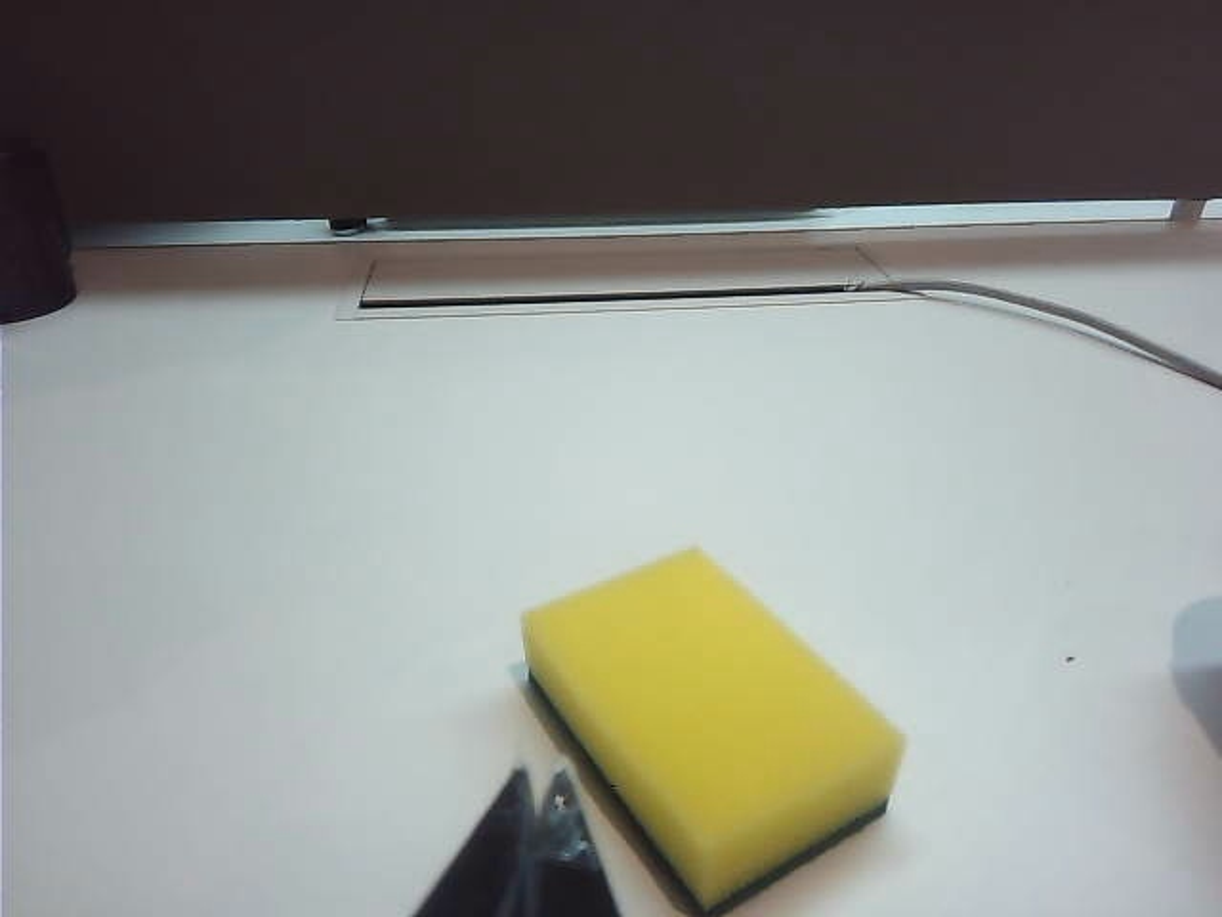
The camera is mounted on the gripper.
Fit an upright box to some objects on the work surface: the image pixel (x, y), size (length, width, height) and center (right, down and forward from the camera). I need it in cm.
1. yellow sponge: [739, 753]; [10.1, 7.3, 3.2]; [2.6, 8.0, 26.9] cm

